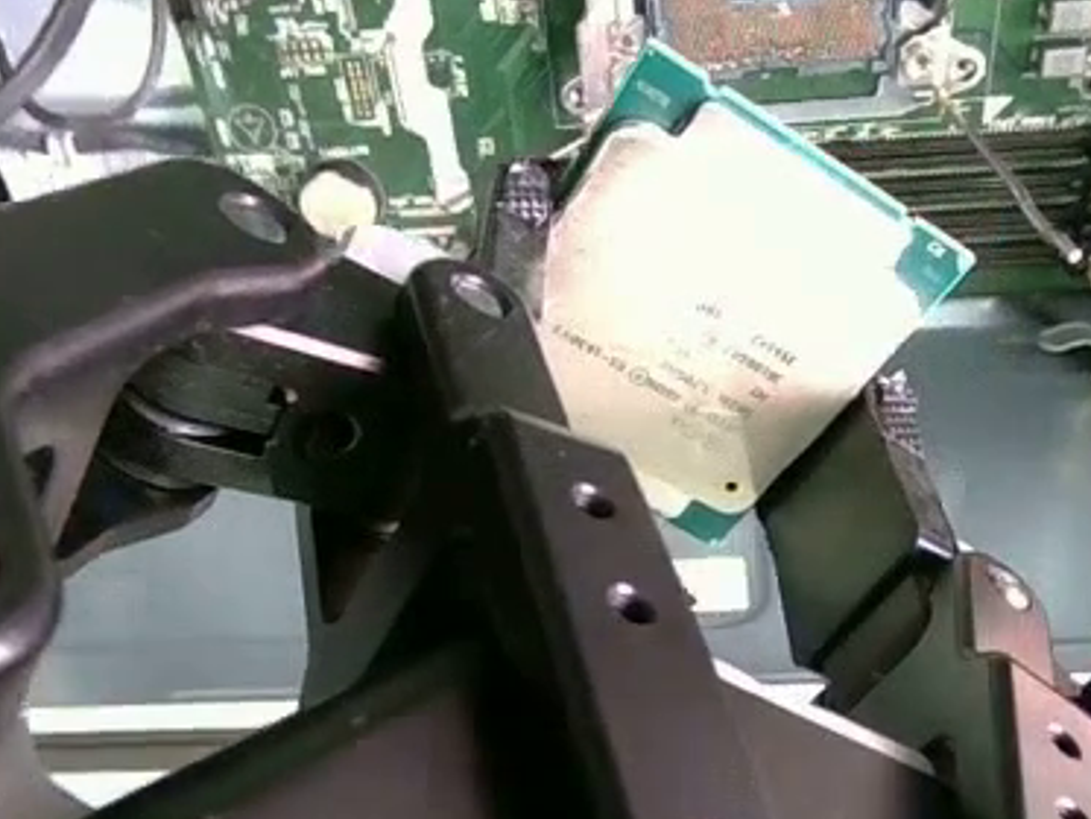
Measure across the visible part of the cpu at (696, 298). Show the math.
Physical span ≈ 4.6 cm
Endpoints: (557, 198), (847, 406)
Span in pixels = √((847 − 557)² + (406 − 198)²) = 357 px
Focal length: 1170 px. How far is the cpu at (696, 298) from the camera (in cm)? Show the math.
Distance = focal length × physical span / span in pixels = 1170 × 4.6 / 357 = 15.1 cm
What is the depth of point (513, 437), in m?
0.093
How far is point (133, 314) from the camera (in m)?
0.087
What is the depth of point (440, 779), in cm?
7.2
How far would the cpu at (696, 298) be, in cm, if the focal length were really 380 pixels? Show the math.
Distance = focal length × physical span / span in pixels = 380 × 4.6 / 357 = 4.9 cm
